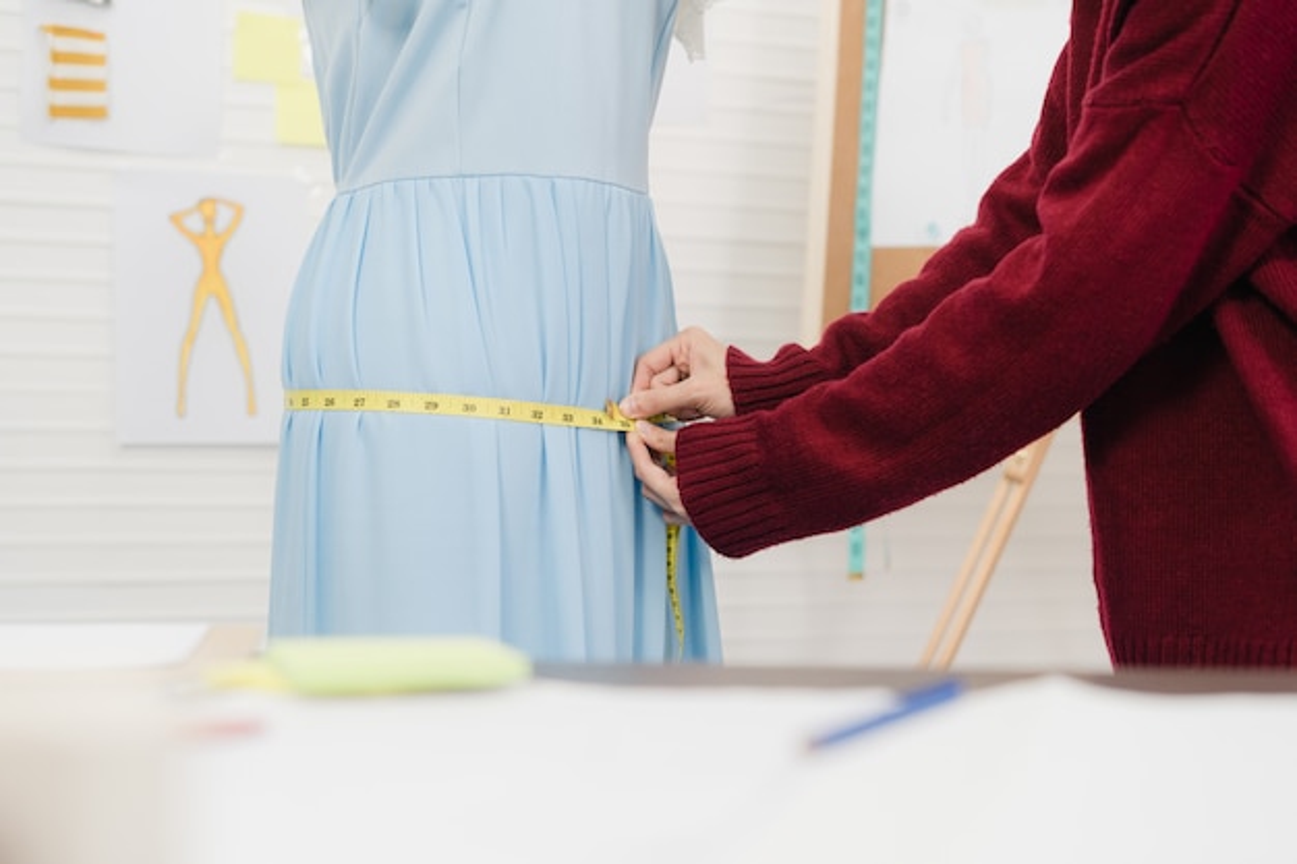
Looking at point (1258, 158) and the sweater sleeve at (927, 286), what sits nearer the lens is point (1258, 158).
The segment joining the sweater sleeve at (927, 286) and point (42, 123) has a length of 4 ft.
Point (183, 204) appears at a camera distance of 8 ft.
